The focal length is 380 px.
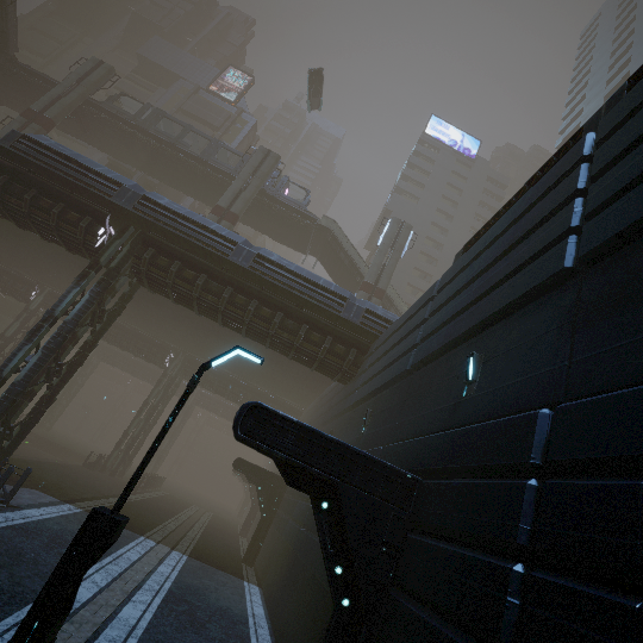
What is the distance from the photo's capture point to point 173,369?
37924 mm

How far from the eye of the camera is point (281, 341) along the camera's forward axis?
1884 cm

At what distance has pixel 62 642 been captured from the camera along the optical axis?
686cm

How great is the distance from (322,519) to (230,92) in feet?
225

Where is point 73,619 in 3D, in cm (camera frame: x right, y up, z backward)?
(-505, -610, -776)

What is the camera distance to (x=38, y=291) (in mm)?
36744

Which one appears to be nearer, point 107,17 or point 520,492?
point 520,492

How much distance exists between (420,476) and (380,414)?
494 cm

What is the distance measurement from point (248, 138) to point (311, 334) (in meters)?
48.1

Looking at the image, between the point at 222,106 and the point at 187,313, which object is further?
the point at 222,106

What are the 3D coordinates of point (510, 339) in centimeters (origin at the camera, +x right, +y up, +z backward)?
(346, -35, -682)

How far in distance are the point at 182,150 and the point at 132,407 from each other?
50.5 metres

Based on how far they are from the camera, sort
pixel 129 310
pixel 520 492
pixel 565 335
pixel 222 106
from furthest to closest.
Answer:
pixel 222 106
pixel 129 310
pixel 565 335
pixel 520 492

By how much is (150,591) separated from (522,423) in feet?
38.9

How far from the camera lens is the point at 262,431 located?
6.68m

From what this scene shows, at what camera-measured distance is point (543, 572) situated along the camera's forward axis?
3677 millimetres

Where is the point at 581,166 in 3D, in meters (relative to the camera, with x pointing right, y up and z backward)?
(4.83, 2.87, -6.98)

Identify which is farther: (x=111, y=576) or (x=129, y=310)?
(x=129, y=310)

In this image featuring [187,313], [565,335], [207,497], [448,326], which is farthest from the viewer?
[207,497]

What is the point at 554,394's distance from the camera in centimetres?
502

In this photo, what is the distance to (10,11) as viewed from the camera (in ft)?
113

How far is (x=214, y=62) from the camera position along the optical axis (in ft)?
264

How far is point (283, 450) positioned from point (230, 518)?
4256 cm
